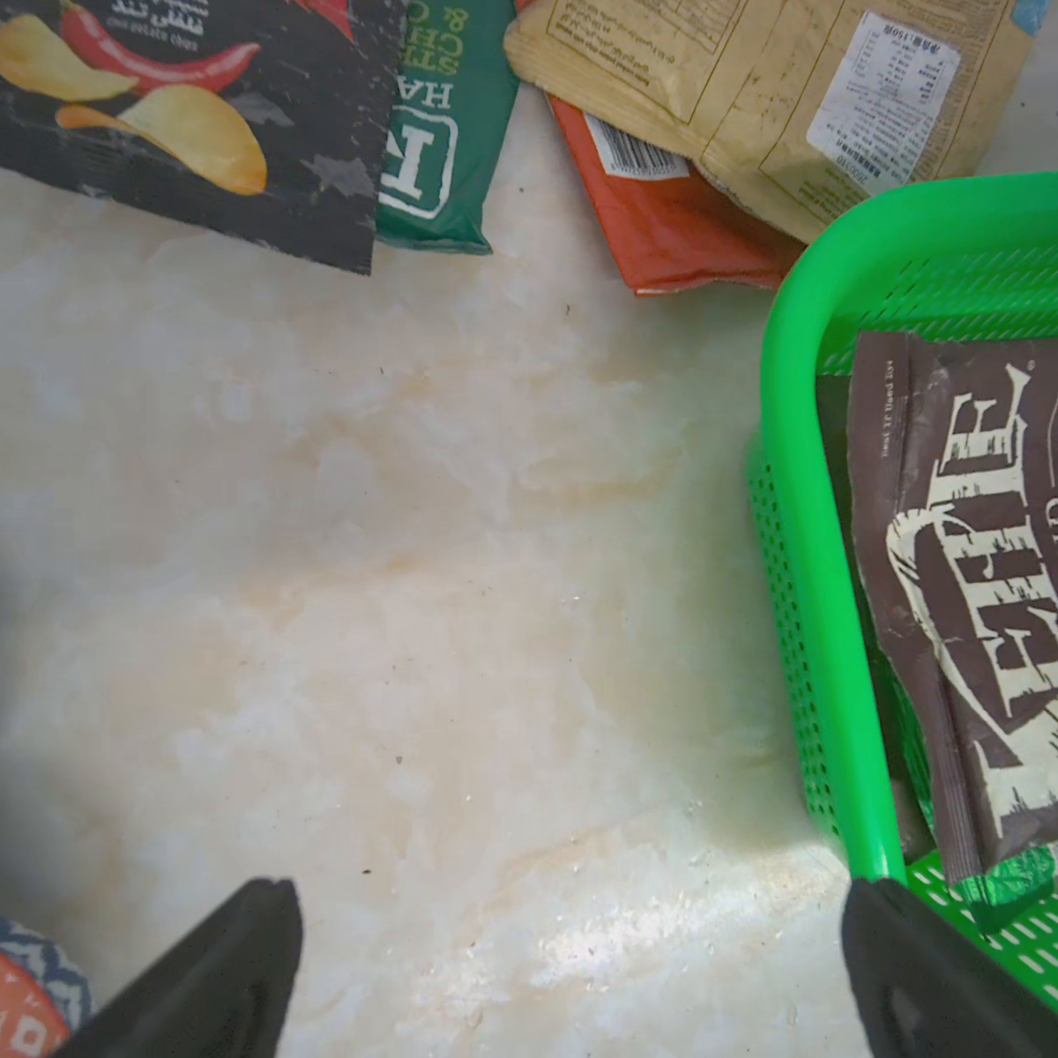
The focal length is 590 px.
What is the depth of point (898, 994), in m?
0.077
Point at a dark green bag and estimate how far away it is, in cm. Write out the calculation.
Pixel: (459, 82)
Edges: (392, 113), (504, 131)
Apparent size = sqrt((504 - 392)^2 + (131 - 113)^2) = 113 px
True size ≈ 4.7 cm
Depth = focal length * true size / apparent size = 590 * 4.7 / 113 = 24.5 cm
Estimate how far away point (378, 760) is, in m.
0.233
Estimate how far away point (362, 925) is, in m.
0.227
